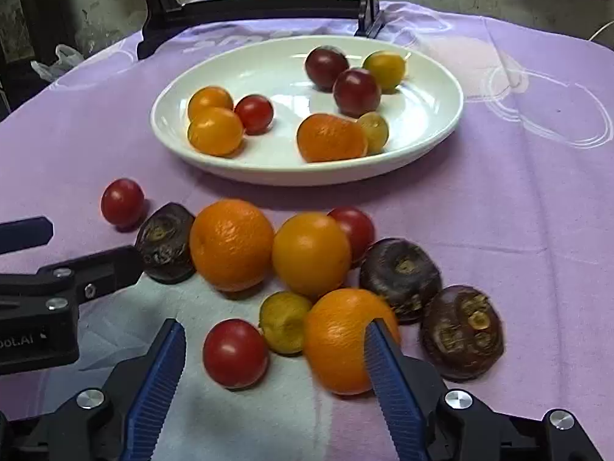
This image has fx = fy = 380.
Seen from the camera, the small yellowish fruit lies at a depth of 0.16 metres.
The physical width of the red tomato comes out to 0.03 metres.
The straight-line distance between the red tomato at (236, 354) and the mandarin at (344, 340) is 0.05 metres.
